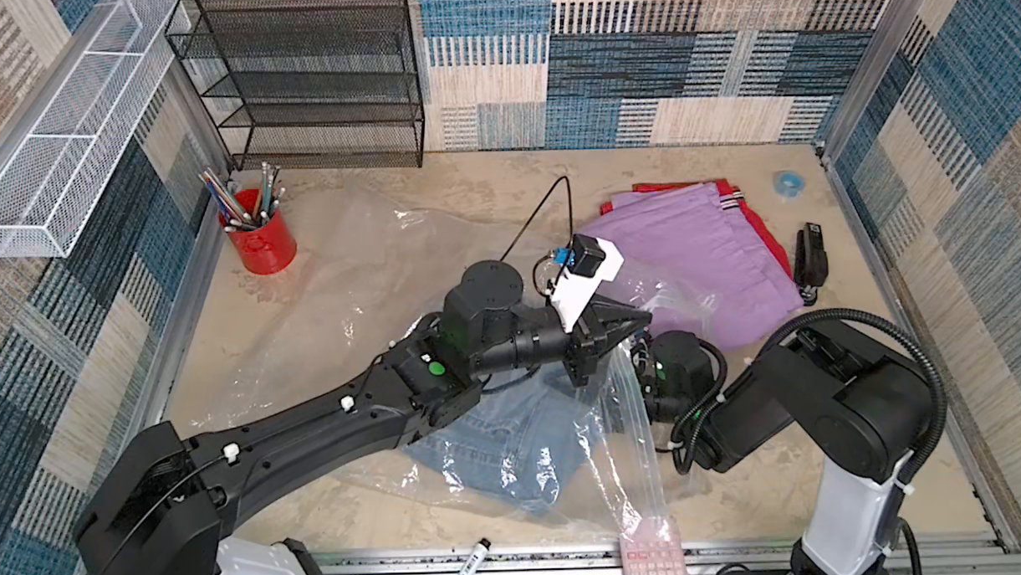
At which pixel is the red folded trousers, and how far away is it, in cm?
(727, 192), 111.2 cm
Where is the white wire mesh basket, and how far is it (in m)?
(46, 192), 0.725 m
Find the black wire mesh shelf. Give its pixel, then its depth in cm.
(302, 72), 111.8 cm
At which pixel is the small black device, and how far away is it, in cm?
(809, 272), 100.1 cm
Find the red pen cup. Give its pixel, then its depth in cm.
(265, 246), 101.5 cm
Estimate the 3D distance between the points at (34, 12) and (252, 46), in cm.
33.4
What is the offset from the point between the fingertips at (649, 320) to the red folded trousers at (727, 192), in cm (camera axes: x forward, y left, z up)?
43.4, -23.6, 15.4
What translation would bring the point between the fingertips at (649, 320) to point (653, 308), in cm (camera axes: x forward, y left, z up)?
-0.1, -0.4, 1.3
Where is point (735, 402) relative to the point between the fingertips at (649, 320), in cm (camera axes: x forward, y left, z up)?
-1.2, -8.8, -8.4
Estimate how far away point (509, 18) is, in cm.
105.1
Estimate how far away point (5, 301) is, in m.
0.72
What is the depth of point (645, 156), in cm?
123.5
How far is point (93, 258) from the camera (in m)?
0.88
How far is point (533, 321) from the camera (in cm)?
62.7
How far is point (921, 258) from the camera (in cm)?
101.3
